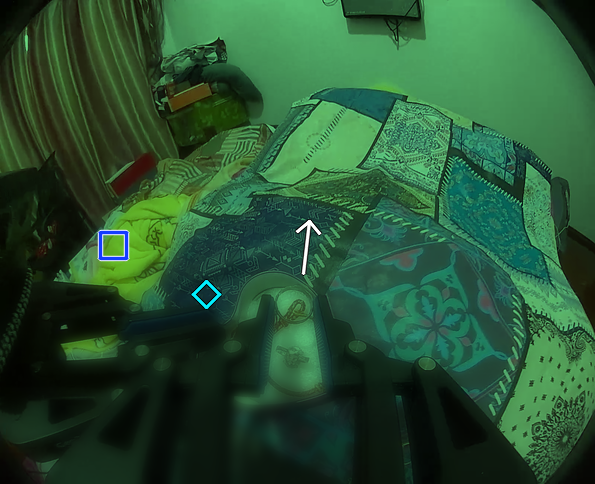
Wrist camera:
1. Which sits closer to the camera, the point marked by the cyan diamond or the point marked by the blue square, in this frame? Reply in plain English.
The point marked by the cyan diamond is closer.
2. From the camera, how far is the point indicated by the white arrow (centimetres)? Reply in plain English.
Looks like 22.4 centimeters.
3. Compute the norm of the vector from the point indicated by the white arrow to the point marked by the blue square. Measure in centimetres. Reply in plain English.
That's roughly 43.6 centimeters.
